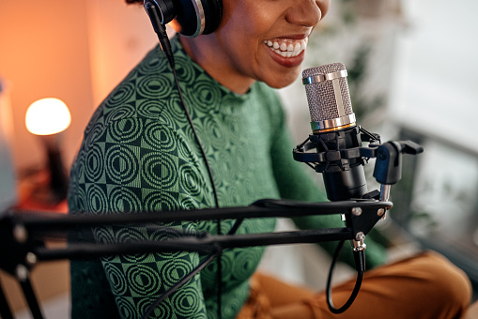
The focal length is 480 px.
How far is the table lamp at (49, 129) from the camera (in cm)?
153.1
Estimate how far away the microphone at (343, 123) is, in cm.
58.6
